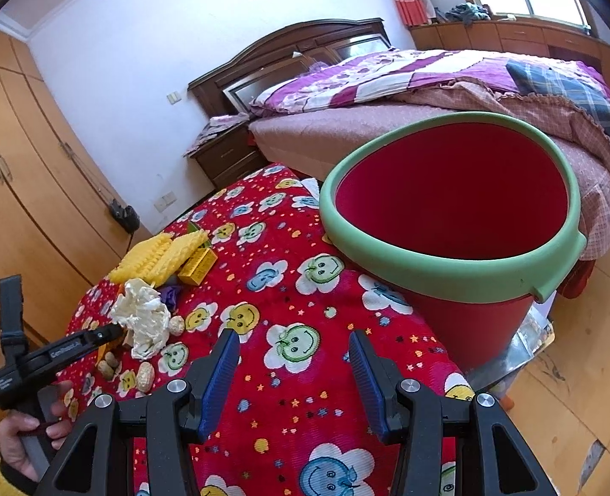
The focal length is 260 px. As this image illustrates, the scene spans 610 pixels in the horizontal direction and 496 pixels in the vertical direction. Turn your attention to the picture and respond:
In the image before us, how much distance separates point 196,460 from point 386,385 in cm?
13.7

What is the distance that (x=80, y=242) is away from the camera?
818 mm

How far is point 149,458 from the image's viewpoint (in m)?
0.039

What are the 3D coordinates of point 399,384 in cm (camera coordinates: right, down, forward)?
(3.2, 4.5, 7.5)

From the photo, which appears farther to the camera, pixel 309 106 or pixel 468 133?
pixel 309 106

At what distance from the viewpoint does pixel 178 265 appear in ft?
0.790

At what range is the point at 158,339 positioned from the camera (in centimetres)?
20.1

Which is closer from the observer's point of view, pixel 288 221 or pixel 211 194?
pixel 288 221

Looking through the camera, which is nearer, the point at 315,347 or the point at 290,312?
the point at 315,347

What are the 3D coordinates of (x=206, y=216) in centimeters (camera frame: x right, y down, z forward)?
(-15.5, -5.2, 39.6)

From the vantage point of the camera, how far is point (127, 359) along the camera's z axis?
21.9 centimetres

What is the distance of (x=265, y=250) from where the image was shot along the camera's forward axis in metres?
0.248

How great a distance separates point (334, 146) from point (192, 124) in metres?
1.373

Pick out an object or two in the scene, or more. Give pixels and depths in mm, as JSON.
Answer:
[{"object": "flowered red cloth", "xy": [302, 443], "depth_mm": 106}, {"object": "bucket", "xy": [450, 213], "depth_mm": 326}]

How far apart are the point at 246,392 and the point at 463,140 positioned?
0.338 m

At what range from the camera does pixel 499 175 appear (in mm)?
241

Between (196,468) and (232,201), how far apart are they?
353mm

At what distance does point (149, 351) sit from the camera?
0.196 m
